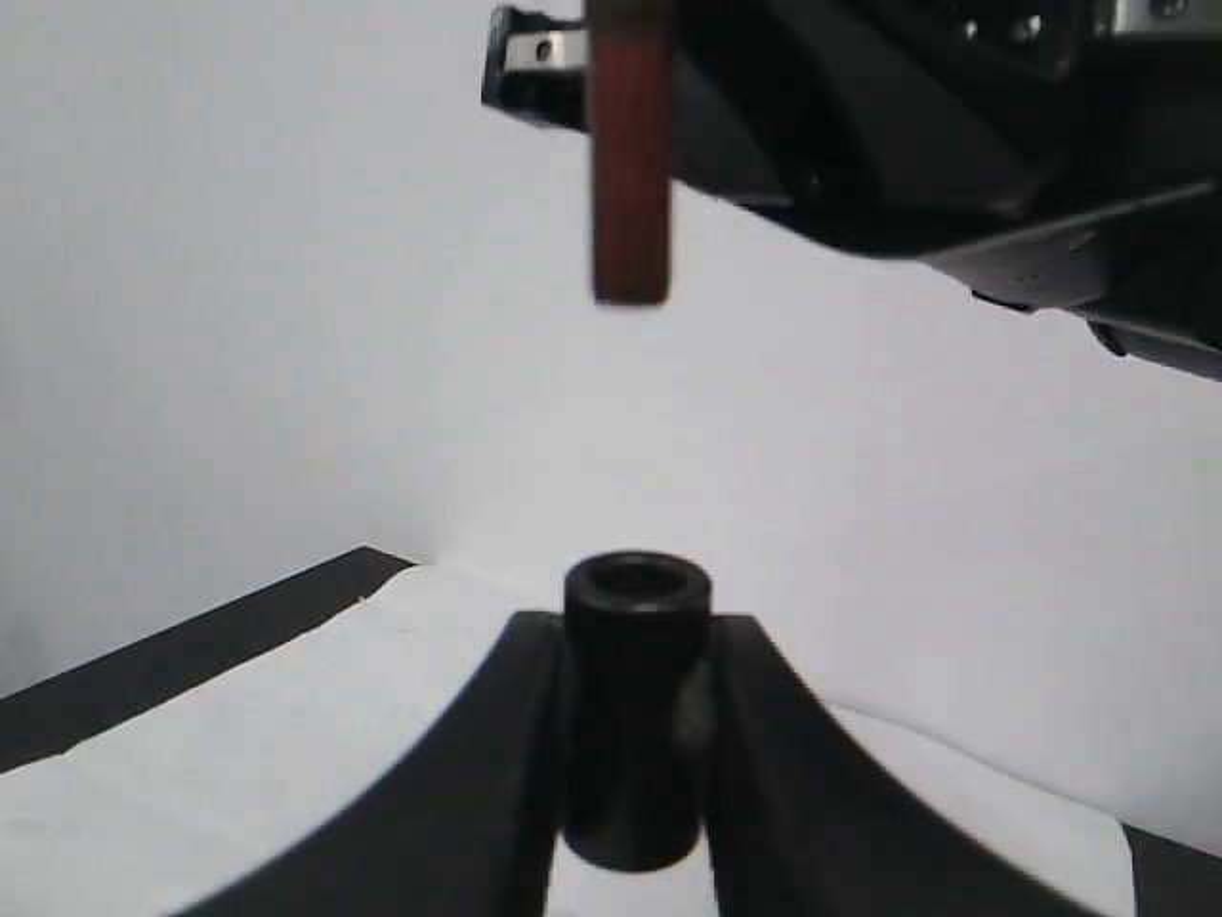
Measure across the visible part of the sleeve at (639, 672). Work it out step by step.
Physical size: about 3.5 cm
Opposite edges: (639, 551), (639, 872)
Size in the image = 872 - 551 = 321 px
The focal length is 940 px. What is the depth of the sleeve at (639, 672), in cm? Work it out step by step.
Depth = focal length * physical size / size in the image = 940 * 3.5 / 321 = 10.2 cm
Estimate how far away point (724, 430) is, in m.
0.687
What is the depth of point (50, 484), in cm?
104.1
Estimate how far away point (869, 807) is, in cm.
7.5
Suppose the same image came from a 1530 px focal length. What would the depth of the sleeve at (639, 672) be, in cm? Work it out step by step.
Depth = focal length * physical size / size in the image = 1530 * 3.5 / 321 = 16.7 cm
